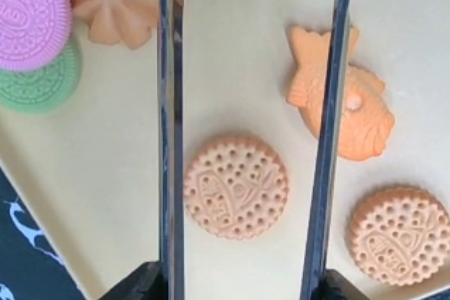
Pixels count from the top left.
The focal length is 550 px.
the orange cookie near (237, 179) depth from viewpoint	0.245 m
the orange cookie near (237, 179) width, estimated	0.046 m
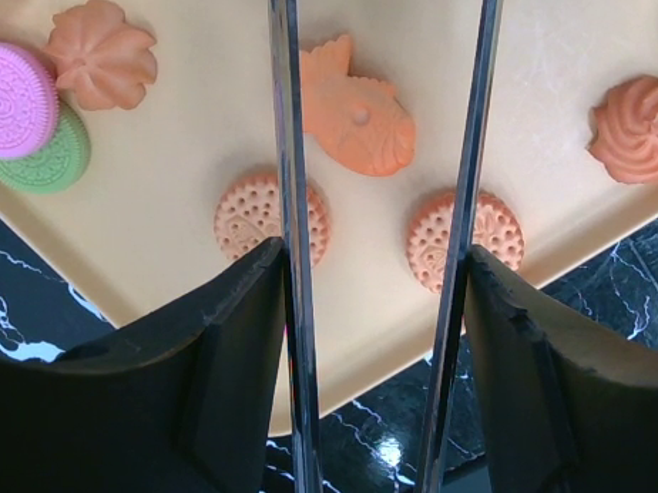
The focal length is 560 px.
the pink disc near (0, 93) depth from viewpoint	0.211 m
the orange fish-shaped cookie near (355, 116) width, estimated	0.034 m
